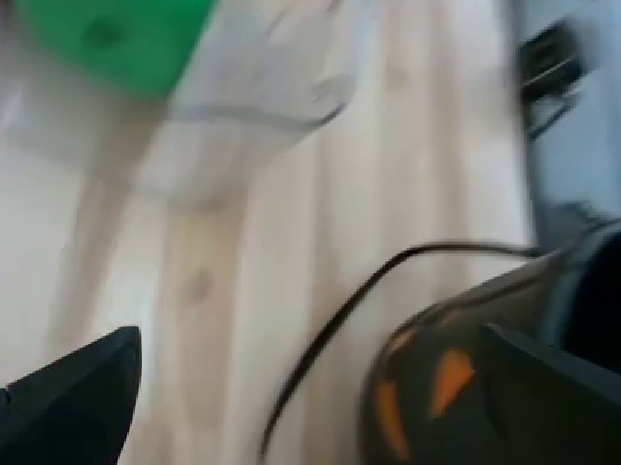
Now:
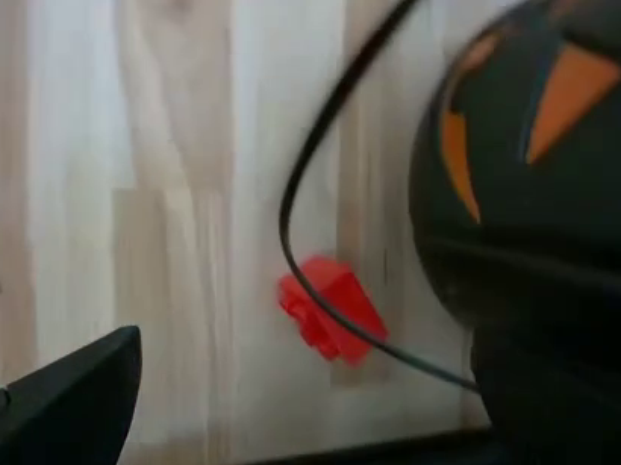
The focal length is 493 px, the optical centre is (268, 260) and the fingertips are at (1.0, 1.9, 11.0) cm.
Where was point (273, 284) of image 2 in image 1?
out of view
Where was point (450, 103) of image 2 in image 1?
[384, 376]
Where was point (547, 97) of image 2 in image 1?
[439, 379]
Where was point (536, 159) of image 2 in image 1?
[435, 419]
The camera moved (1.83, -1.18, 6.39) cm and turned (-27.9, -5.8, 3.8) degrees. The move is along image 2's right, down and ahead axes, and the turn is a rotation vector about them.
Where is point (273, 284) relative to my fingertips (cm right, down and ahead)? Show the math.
Match in image 1: out of view, so can't triangulate
Depth by eye ~ 19.3 cm
Right of the camera = (x - centre x) * depth / focal length = (273 - 268) * 19.3 / 493 = 0.2 cm
Down from the camera = (y - centre y) * depth / focal length = (284 - 260) * 19.3 / 493 = 0.9 cm
Offset = (right, down, depth) - fingertips = (0.2, 0.9, 19.3) - (1.0, 1.9, 11.0) = (-0.8, -1.0, 8.3) cm
If I closed now, would that point be between the fingertips? no
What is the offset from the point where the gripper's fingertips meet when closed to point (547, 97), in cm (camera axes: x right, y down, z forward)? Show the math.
Match in image 1: (439, 379)
Lens distortion: small
Without the rotation = (439, 379) rotated by (27.9, 5.8, -3.8) degrees = (499, 120)
Shift in x = 499 - 547 = -48 px
Pixels from centre = 499 - 268 = 231 px
Depth = (focal length * move right - pixels from centre * move ahead) / shift = (493 * 1.83 - 231 * 6.39) / (-48) = (902.19 - 1476.09) / (-48) = -573.9 / (-48) = 12.0 cm
Right of the camera = (x - centre x) * depth / focal length = (547 - 268) * 12.0 / 493 = 6.8 cm
Down from the camera = (y - centre y) * depth / focal length = (97 - 260) * 12.0 / 493 = -4.0 cm
Offset = (right, down, depth) - fingertips = (6.8, -4.0, 12.0) - (1.0, 1.9, 11.0) = (5.8, -5.9, 1.0) cm
If I closed now, would that point be between the fingertips? no
